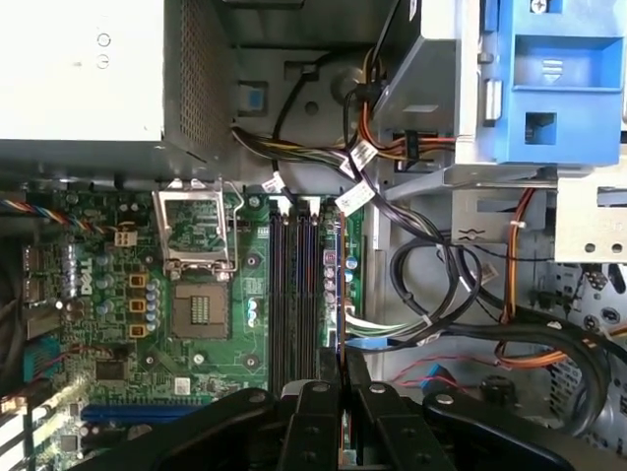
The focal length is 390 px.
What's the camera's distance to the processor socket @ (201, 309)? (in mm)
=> Approx. 286 mm.
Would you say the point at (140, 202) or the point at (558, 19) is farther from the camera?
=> The point at (140, 202).
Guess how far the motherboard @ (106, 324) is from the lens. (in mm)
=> Approx. 287 mm.
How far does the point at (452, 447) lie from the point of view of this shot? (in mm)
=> Approx. 100 mm.
